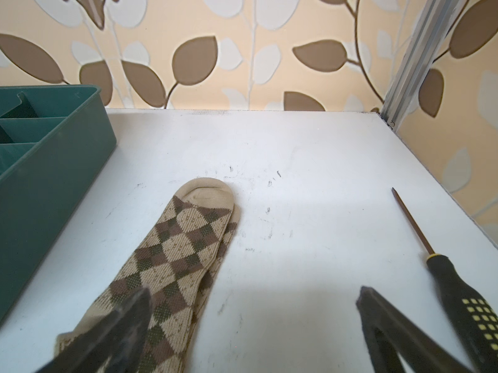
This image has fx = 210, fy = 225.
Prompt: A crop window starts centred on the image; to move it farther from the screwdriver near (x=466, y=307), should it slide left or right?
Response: left

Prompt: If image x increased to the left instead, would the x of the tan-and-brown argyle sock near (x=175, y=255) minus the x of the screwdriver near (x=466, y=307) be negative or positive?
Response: positive

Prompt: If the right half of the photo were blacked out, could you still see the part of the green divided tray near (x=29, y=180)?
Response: yes

